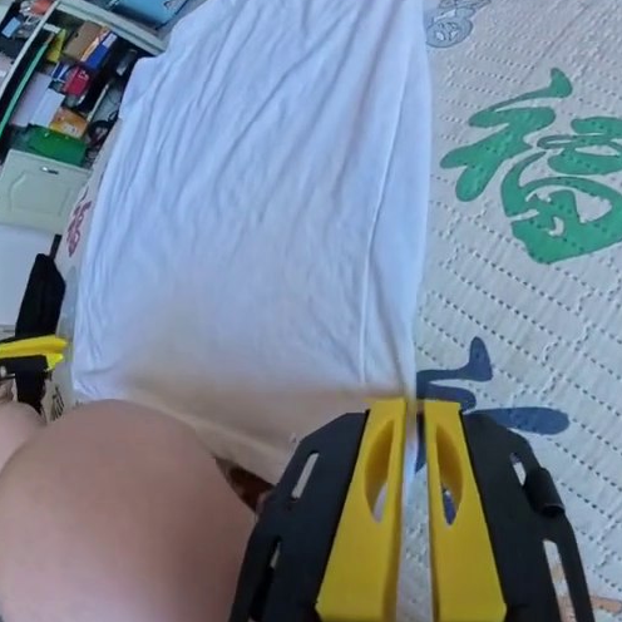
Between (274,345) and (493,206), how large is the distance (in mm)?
155

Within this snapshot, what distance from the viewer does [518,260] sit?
0.497 feet

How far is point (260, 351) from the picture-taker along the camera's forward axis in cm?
24.3

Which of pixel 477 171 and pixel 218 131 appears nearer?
pixel 477 171

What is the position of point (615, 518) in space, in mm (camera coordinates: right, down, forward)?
(133, 87, 97)

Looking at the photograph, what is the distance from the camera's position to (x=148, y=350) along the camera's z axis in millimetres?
352

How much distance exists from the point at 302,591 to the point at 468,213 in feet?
0.587

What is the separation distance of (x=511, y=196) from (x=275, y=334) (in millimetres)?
162

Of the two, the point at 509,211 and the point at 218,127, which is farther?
the point at 218,127

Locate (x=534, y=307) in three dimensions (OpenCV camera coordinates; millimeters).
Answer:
(101, -6, 142)

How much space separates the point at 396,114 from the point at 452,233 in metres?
0.102

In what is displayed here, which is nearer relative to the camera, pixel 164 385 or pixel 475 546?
pixel 475 546

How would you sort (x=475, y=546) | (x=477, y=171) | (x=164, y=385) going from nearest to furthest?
(x=475, y=546)
(x=477, y=171)
(x=164, y=385)

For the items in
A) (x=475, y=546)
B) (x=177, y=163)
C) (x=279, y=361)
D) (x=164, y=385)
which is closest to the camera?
(x=475, y=546)

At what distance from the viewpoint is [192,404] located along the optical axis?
0.292m

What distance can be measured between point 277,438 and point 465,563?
7.28 inches

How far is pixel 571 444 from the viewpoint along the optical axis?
0.119m

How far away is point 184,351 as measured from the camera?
307mm

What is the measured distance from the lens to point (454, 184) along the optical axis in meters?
0.181

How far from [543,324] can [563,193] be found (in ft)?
0.226

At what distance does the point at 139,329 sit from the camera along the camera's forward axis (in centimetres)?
37.3

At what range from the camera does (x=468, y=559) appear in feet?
0.169

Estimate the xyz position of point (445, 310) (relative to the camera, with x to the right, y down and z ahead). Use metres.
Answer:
(0.066, -0.002, 0.170)
